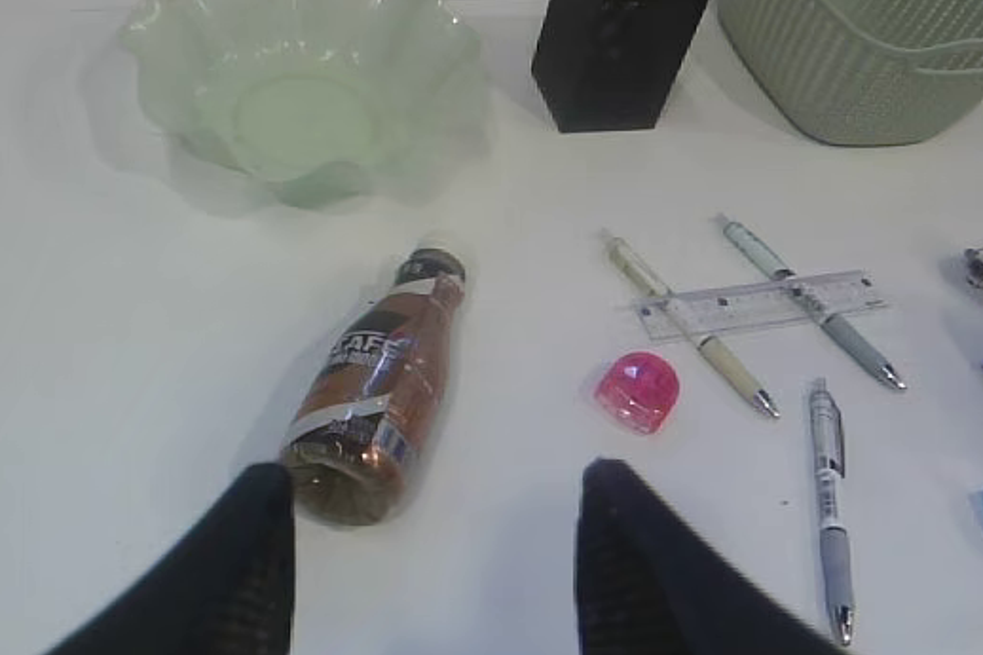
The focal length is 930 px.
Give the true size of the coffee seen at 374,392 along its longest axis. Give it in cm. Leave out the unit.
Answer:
14.9
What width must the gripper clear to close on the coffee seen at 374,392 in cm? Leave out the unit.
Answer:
5.7
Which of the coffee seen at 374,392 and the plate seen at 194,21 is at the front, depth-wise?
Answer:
coffee
